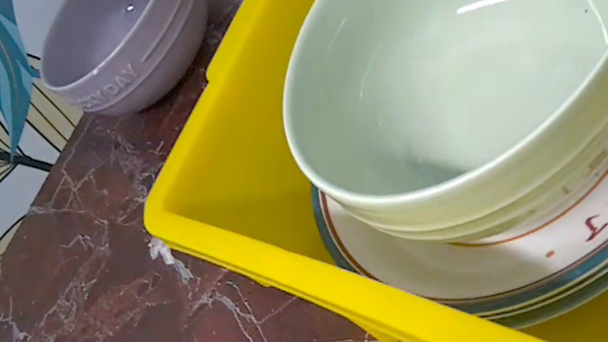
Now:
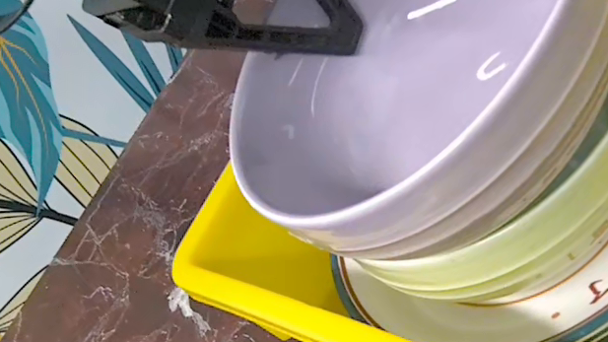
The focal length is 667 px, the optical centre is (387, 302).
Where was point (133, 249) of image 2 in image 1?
[111, 195]
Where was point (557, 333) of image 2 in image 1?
[550, 274]
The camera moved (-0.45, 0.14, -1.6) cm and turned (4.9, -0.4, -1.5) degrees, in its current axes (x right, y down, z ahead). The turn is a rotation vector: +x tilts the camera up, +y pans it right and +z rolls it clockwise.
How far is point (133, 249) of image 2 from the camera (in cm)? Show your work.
In image 1: (111, 195)
Lens distortion: small, but non-square pixels can throw off triangulation
Depth by eye ≈ 57.0 cm
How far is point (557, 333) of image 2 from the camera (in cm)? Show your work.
In image 1: (550, 274)
Lens distortion: small
Corrected for the turn = (550, 274) rotated by (-4.9, 0.4, 1.5) degrees = (555, 335)
Disparity in x = 555 - 557 = -2 px, too small to triangulate
Depth by eye ≈ 26.6 cm
